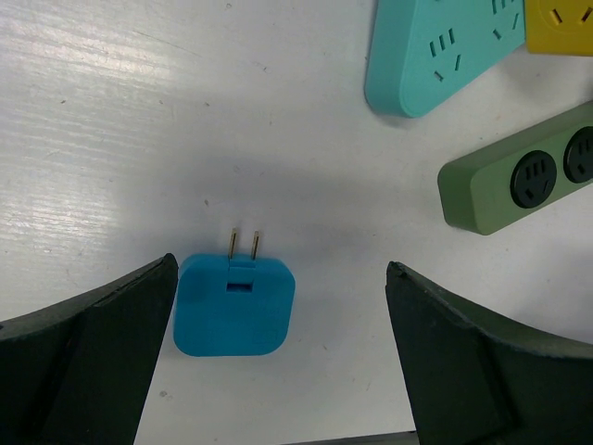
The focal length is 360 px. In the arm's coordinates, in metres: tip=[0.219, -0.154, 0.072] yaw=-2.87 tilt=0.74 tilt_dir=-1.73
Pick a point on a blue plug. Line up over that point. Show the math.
Blue plug: at (234, 305)
Spot straight below the gripper: (246, 233)
Gap right in the picture ≈ -0.011 m
Gap up in the picture ≈ -0.036 m
Picture right, in the arm's axes = (cos(yaw), sin(yaw)) = (cos(-2.87), sin(-2.87)) = (-0.963, -0.268)
Picture up, in the arm's axes = (-sin(yaw), cos(yaw)) = (0.268, -0.963)
Move = gap right * picture right + gap up * picture up = -0.011 * (-0.963, -0.268) + (-0.036) * (0.268, -0.963) = (0.001, 0.038) m
Goal = tip + move = (0.219, -0.154) + (0.001, 0.038) = (0.220, -0.116) m
Distance to move = sqrt(0.001^2 + 0.038^2) = 0.038 m
Lined up to begin with (within 0.02 m)? 0.038 >= 0.02, so no
